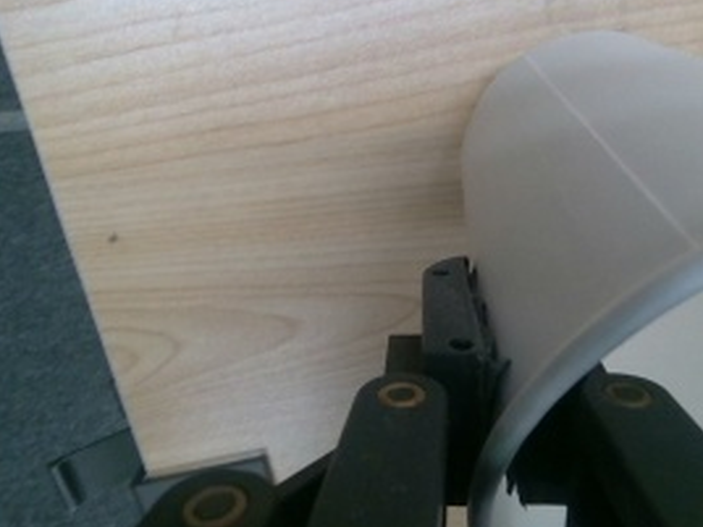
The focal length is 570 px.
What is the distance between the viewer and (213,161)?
0.558ft

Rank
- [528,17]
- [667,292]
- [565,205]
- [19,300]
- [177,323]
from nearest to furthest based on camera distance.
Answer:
[667,292]
[565,205]
[528,17]
[177,323]
[19,300]

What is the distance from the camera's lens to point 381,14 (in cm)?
15.6

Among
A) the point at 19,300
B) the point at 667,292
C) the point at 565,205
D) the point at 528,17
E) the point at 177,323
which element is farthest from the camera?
the point at 19,300

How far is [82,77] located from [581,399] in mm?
154

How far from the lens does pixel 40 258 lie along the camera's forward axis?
981 mm

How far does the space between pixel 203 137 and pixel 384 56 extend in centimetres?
5.6

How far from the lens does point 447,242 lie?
17.6 cm

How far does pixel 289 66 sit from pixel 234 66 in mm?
15

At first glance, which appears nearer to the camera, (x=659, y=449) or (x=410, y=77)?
(x=659, y=449)

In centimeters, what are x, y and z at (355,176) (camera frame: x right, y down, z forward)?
(0.2, -2.6, 17.1)

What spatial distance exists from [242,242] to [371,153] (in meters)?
0.047

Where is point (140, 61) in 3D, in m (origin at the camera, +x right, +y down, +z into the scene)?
(-0.057, -0.055, 0.162)

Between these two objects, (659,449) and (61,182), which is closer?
(659,449)

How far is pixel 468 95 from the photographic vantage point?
16.2 centimetres

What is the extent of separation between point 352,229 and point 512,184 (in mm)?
84

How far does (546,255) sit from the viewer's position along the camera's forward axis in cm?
7.7

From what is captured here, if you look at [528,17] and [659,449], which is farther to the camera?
[528,17]

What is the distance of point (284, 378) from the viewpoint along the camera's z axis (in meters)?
0.192

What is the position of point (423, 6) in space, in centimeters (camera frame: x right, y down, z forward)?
(2.0, -7.1, 15.5)

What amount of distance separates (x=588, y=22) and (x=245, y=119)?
10.1cm

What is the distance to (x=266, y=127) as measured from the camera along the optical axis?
0.547 ft

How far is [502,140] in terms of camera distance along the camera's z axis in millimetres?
117
